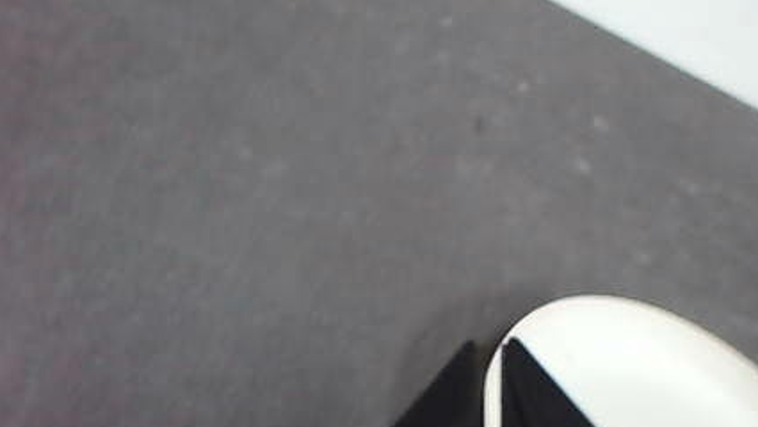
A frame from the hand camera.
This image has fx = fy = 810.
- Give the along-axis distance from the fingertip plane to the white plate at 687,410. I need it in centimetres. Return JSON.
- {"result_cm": 21.3}
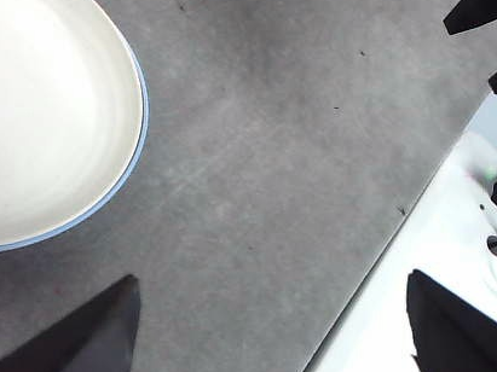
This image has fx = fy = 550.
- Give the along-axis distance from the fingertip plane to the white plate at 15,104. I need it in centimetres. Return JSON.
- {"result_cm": 22.5}
